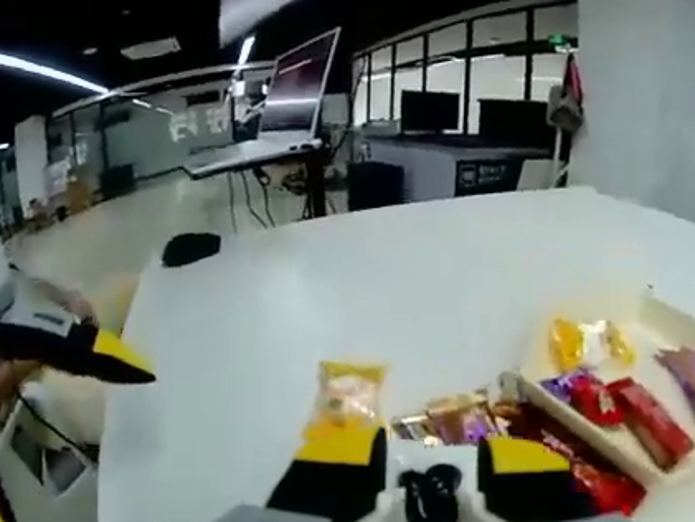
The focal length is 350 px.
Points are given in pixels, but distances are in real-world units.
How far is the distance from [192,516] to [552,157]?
108.59 inches

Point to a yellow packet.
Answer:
(344, 395)

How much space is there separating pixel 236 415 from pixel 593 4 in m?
2.988

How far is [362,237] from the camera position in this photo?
0.526 metres

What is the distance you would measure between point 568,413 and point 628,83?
257.0 centimetres

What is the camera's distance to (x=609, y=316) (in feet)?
0.807

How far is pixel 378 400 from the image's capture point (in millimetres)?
216

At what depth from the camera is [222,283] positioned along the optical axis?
0.413 metres

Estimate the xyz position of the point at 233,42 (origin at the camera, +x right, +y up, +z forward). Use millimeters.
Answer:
(-356, 601, 798)

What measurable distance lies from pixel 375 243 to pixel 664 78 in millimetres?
2427

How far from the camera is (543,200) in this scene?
2.344 feet

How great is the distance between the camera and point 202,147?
589.6 centimetres

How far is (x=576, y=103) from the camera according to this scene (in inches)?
73.35

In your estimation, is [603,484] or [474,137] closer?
[603,484]

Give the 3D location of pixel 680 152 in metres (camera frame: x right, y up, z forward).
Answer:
(2.074, 0.760, 1.369)

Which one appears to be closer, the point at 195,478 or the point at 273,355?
the point at 195,478

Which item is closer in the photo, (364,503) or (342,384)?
(364,503)

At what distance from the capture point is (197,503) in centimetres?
15.3
